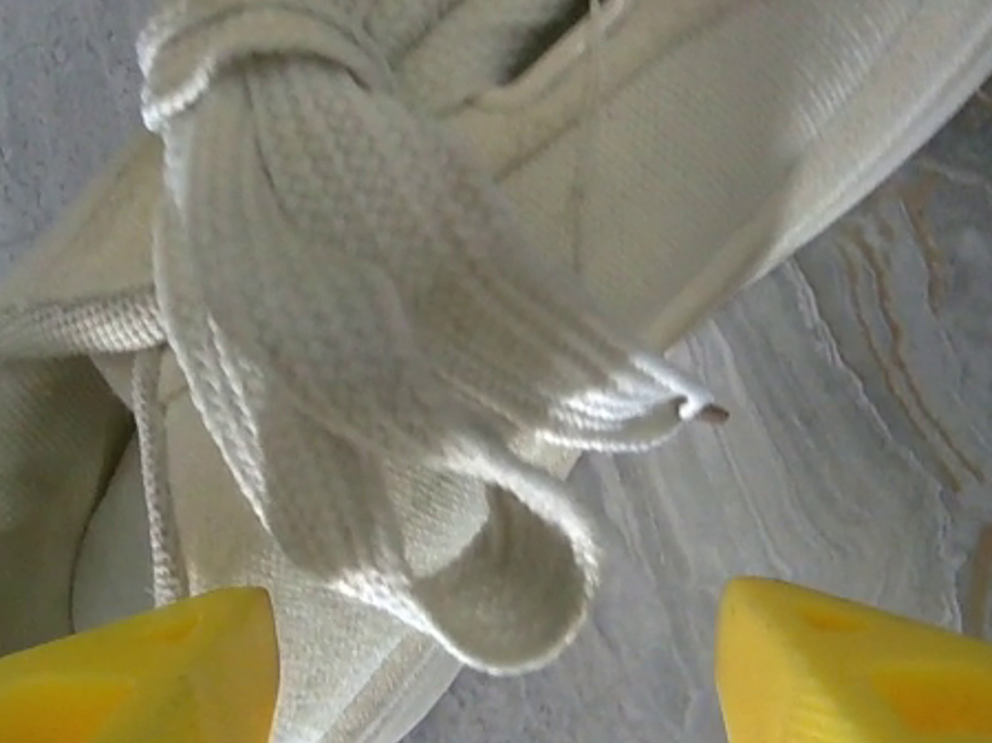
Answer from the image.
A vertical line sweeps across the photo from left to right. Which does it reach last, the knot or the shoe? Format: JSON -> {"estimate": "the shoe"}
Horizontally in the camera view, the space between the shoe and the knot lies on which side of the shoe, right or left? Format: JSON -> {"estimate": "left"}
